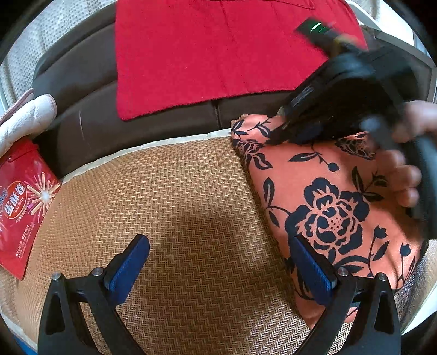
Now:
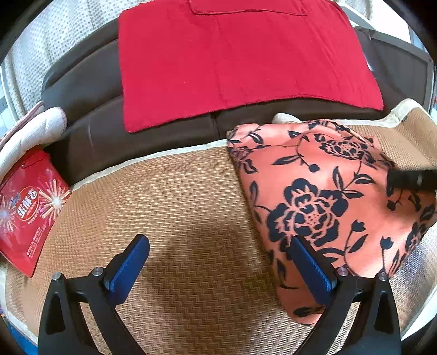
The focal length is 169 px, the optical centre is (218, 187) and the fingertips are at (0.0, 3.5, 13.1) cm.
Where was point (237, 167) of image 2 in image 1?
[244, 161]
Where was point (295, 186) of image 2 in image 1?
[316, 186]
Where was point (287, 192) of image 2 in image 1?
[308, 193]
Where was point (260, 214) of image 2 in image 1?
[276, 216]
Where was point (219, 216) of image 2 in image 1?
[226, 215]
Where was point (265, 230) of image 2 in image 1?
[282, 234]
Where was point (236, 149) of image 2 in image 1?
[243, 141]
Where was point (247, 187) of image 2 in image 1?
[259, 184]
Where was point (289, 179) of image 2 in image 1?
[308, 178]
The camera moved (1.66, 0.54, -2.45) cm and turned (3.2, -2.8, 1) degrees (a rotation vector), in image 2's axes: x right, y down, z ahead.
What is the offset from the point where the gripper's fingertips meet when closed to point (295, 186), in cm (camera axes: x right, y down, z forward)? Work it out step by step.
Same point in image 1: (316, 186)
Lens distortion: too large to triangulate
Depth ~ 14.8 cm
Right of the camera ~ 7.3 cm
Down from the camera ~ 0.0 cm
Offset = (right, down, depth) - fingertips = (7.3, 0.0, 14.8) - (0.0, 3.5, 13.1) = (7.3, -3.5, 1.7) cm
Between the fingers? no
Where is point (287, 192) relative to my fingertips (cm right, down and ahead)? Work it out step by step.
Same point in image 1: (308, 193)
Lens distortion: too large to triangulate
Depth ~ 14.9 cm
Right of the camera ~ 6.5 cm
Down from the camera ~ 0.5 cm
Offset = (right, down, depth) - fingertips = (6.5, 0.5, 14.9) - (0.0, 3.5, 13.1) = (6.5, -3.0, 1.8) cm
Between the fingers? no
